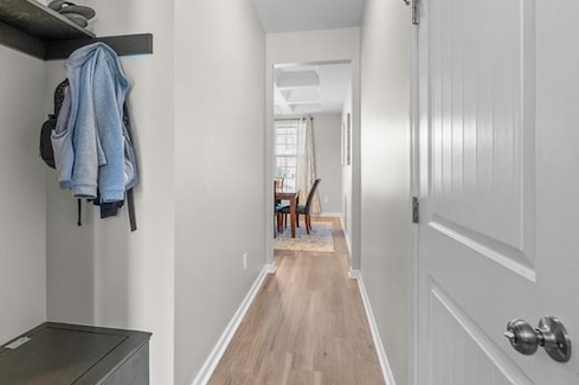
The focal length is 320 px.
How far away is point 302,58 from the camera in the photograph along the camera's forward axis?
3.45 metres

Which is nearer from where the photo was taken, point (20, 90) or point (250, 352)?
point (20, 90)

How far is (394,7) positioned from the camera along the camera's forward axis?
1.64 meters

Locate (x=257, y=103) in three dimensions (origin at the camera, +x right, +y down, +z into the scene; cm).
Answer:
(-33, -90, 319)

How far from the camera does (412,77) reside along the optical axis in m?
1.30

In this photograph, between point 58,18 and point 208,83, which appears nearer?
point 58,18

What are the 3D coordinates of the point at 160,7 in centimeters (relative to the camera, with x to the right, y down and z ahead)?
(-58, -83, 135)

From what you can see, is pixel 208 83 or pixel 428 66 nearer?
pixel 428 66

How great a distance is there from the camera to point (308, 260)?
4180 mm

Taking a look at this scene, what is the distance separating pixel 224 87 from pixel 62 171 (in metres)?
1.19

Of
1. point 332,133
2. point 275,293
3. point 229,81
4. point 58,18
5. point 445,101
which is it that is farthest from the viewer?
point 332,133

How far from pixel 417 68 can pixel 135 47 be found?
3.95 ft

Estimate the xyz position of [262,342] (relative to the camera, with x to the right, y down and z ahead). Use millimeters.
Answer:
(-191, 994, 2220)

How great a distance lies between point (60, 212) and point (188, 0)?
1.21 meters

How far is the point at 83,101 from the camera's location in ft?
4.02

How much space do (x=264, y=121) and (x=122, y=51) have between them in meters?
2.18

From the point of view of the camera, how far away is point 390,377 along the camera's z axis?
5.91ft

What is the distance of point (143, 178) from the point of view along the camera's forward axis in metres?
1.42

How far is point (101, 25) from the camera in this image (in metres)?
1.40

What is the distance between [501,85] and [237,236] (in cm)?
206

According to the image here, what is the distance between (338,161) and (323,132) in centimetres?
82

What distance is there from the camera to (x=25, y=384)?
3.71 ft

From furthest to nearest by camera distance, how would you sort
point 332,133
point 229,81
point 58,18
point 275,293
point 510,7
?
point 332,133, point 275,293, point 229,81, point 58,18, point 510,7
